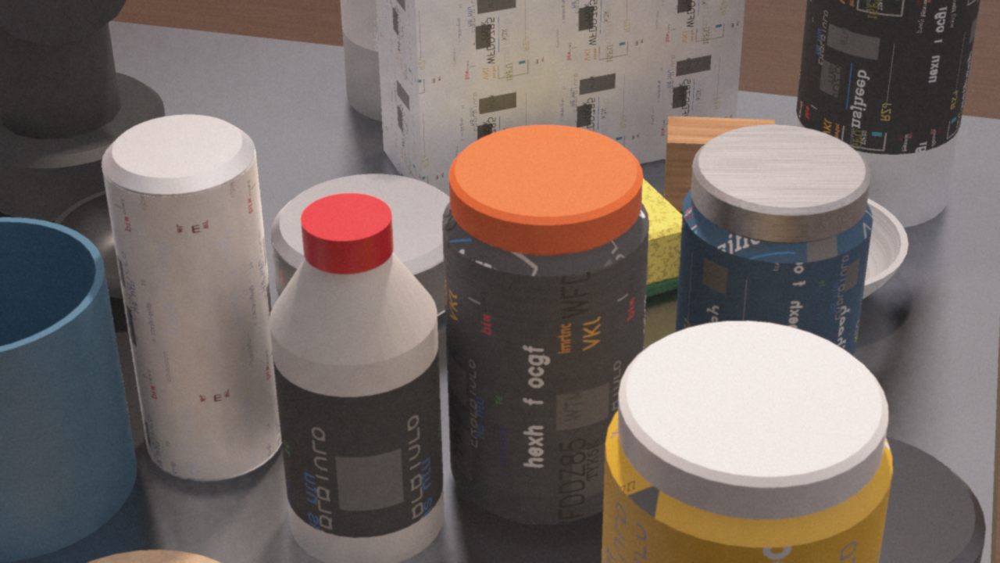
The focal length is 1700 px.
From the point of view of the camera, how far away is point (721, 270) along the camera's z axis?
2.005ft

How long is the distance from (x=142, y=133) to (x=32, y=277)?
0.09 meters

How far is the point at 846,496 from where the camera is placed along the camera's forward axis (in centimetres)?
45.4

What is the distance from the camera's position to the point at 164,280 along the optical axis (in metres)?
0.59

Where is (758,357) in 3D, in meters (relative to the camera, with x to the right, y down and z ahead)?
(0.074, 0.022, 0.486)

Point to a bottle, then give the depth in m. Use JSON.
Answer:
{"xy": [358, 390], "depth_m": 0.564}

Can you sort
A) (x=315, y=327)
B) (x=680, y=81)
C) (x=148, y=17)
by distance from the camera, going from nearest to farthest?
(x=315, y=327) → (x=680, y=81) → (x=148, y=17)

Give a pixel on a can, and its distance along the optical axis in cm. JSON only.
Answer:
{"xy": [195, 293], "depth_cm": 59.6}

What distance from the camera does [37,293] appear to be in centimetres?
65.2

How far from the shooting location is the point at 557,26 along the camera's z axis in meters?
0.79

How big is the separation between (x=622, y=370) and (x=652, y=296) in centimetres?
15.9

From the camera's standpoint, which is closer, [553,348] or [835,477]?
[835,477]

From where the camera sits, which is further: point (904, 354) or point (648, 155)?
point (648, 155)

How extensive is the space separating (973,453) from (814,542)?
0.23 metres

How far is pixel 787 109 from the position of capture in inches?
35.17

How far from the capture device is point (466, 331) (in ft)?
1.93

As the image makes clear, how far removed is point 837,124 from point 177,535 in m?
0.35

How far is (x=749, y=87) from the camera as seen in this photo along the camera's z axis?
2482 mm

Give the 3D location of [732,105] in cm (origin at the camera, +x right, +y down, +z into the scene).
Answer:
(11.6, -8.7, 84.8)
